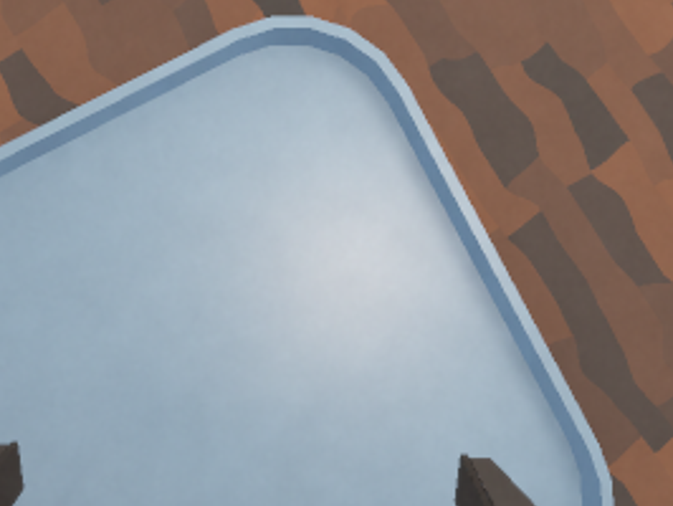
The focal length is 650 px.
What's the spatial distance between the point at (64, 350) and the tray at (221, 406)? around 70 mm
If you stretched a string from the point at (616, 426) straight to the point at (231, 92), how long would it be? around 225 mm
Quick one: depth of the tray at (221, 406)? around 269 mm
What's the range from the camera to the point at (231, 92)? around 284 mm
the depth at the point at (183, 132)? around 279 mm
How far does the point at (375, 444) sit from the point at (304, 393)? around 38 mm
